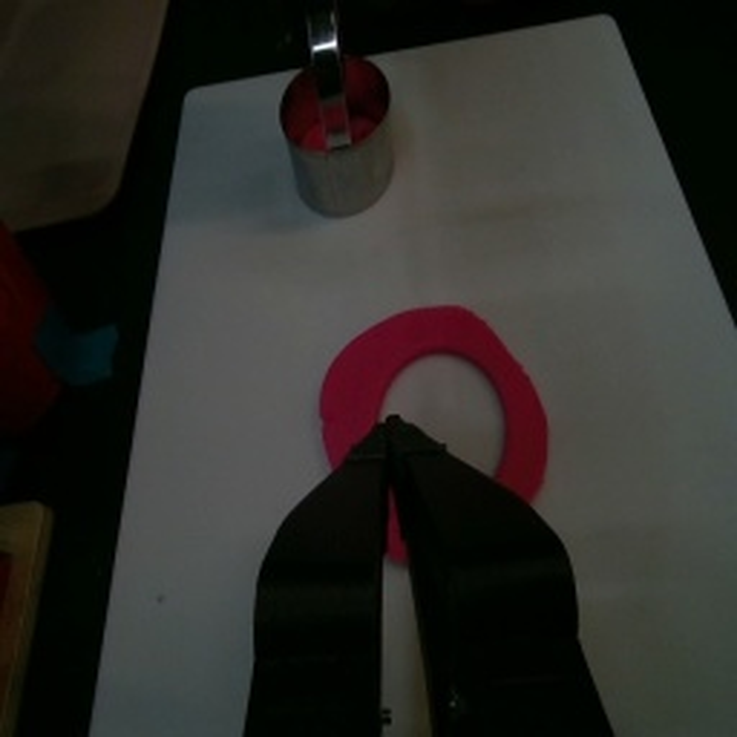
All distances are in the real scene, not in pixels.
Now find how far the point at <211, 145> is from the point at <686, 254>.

Straight line: 26.5 centimeters.

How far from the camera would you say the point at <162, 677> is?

Looks like 17.0 centimeters.

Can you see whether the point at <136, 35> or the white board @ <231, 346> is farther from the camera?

The point at <136, 35> sits farther back.

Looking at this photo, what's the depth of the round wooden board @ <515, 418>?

I'd need a view that shows the round wooden board, and this one doesn't.

